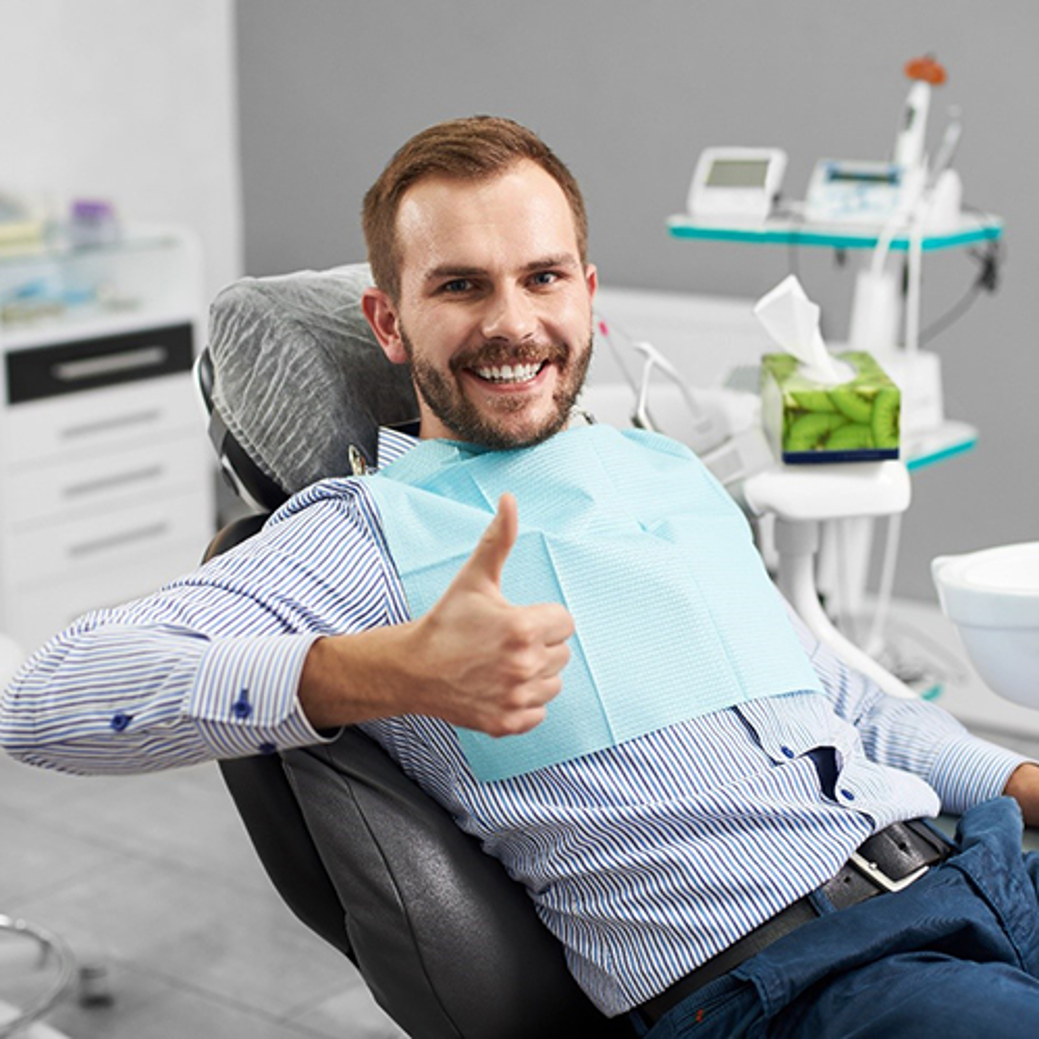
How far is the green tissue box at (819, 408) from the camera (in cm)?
197.9
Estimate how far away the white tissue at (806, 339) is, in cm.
199.5
